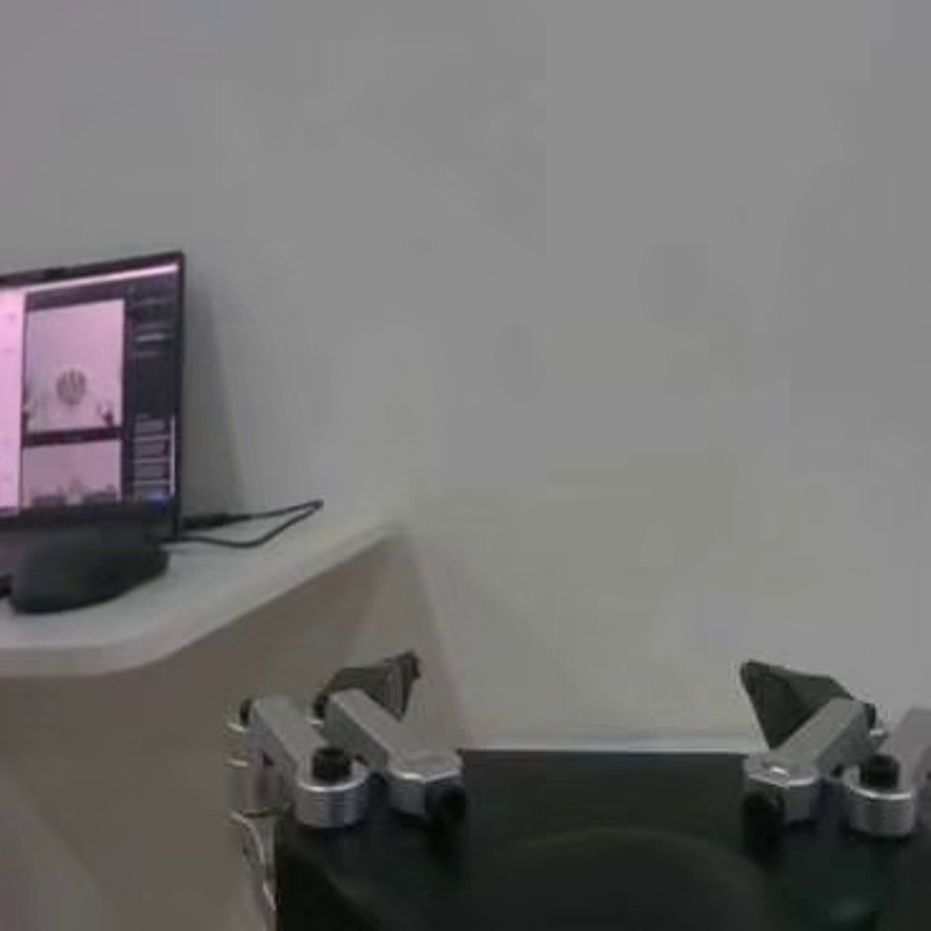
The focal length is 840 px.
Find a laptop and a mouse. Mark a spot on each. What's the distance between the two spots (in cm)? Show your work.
Laptop: pixel (26, 363), depth ≈ 78.7 cm
Mouse: pixel (82, 567), depth ≈ 50.9 cm
Offset in the image plane ≈ 26.6 cm
Depth offset = 78.7 − 50.9 = 27.8 cm
Distance = √(offset in the image plane² + depth offset²) = √(26.6² + 27.8²) = 38.5 cm
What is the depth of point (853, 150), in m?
0.63
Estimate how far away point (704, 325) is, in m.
0.67
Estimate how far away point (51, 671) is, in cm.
42.6
